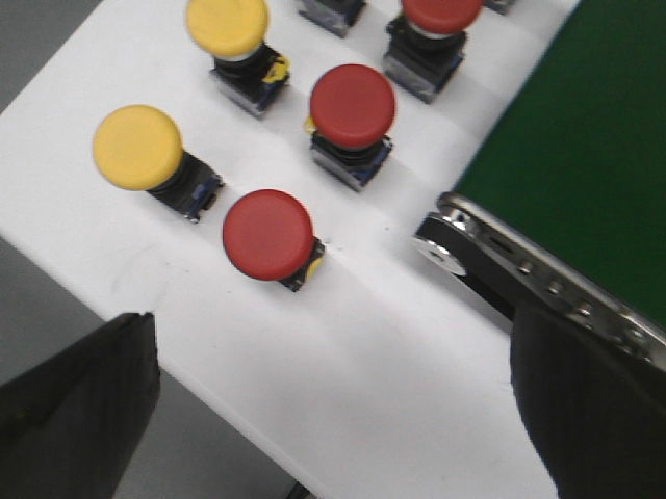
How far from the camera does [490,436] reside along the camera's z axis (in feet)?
0.864

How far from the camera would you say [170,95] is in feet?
0.991

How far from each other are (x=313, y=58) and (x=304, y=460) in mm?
224

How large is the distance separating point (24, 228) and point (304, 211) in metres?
0.177

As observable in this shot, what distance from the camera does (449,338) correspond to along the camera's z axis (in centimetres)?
27.3

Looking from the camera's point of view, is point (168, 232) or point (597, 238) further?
point (168, 232)

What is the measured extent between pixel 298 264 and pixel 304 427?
0.343 feet

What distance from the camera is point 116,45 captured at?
0.309 meters

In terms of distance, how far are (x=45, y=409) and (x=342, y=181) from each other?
0.232 m

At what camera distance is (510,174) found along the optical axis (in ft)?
0.713

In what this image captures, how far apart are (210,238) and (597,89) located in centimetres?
20.5

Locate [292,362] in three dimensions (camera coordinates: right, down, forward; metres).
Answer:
(-0.022, 0.072, 0.271)

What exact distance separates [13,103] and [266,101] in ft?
0.501

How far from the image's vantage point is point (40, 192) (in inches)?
11.47

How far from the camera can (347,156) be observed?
0.247 m

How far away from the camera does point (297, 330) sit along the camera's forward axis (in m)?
0.275

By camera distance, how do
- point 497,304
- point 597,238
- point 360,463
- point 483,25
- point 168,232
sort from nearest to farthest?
point 597,238, point 497,304, point 360,463, point 168,232, point 483,25

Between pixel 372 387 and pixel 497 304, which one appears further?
pixel 372 387

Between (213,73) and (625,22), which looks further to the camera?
(213,73)

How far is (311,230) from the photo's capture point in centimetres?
21.2

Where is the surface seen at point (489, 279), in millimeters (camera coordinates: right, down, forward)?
(65, 22, 213)

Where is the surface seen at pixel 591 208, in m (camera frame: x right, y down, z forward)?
(0.107, -0.007, 0.214)

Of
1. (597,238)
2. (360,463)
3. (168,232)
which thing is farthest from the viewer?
(168,232)
